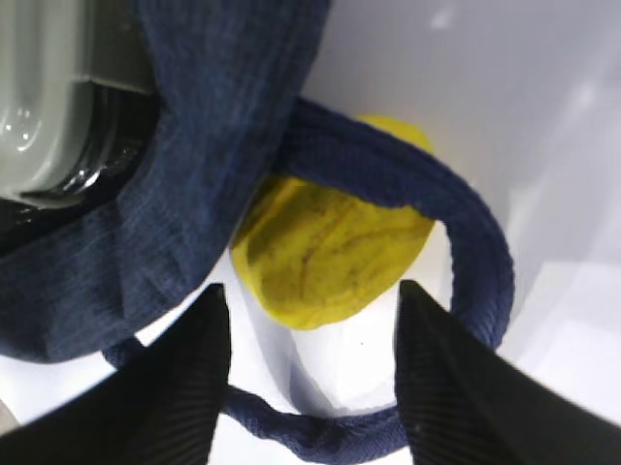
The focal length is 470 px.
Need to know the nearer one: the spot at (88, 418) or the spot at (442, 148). The spot at (88, 418)
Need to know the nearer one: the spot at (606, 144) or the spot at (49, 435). The spot at (49, 435)
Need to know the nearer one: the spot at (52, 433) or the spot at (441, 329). The spot at (52, 433)
